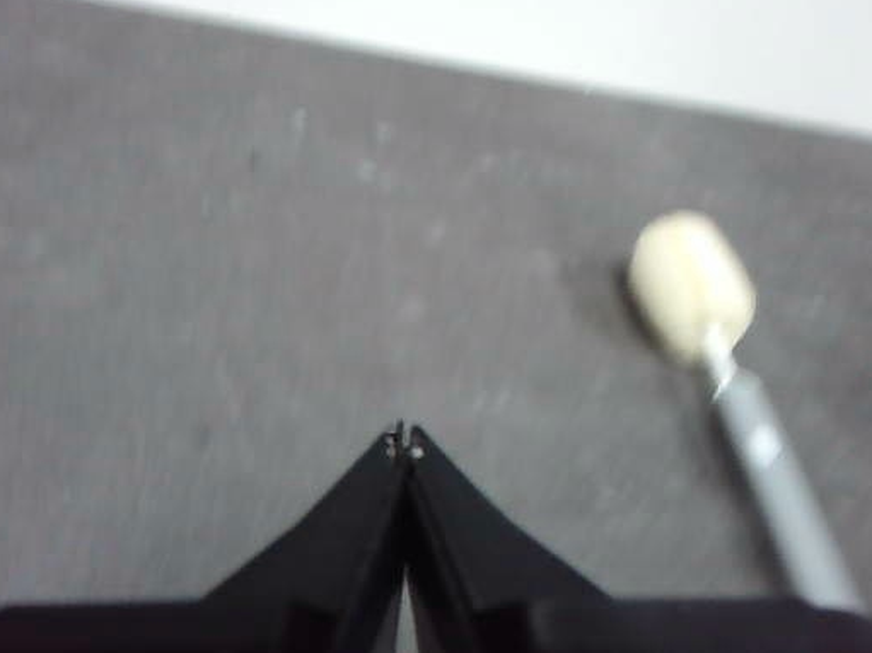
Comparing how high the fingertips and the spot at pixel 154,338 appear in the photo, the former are lower.
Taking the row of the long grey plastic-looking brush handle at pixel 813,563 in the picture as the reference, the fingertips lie above it.
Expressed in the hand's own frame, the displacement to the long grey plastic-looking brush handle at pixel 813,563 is 0.16 metres right, 0.14 metres down and 0.14 metres forward.
